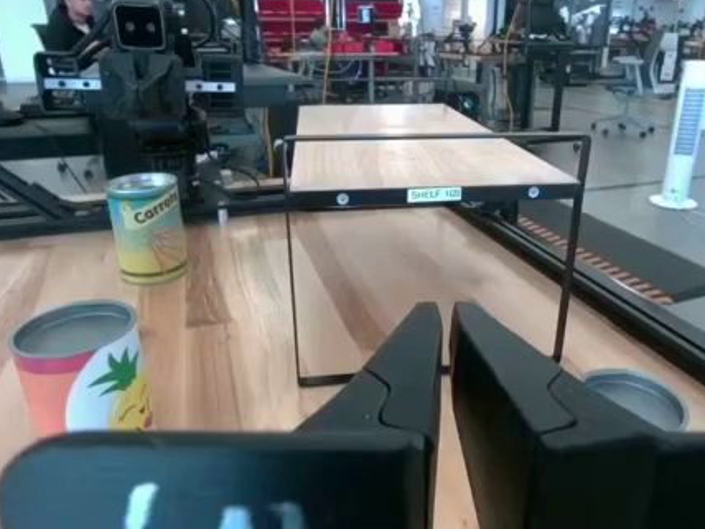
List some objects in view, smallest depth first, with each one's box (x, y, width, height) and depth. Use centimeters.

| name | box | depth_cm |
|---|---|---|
| pineapple can | [10, 302, 145, 135] | 28.1 |
| wooden shelf | [290, 105, 288, 101] | 38.5 |
| office chair | [591, 30, 71, 108] | 453.8 |

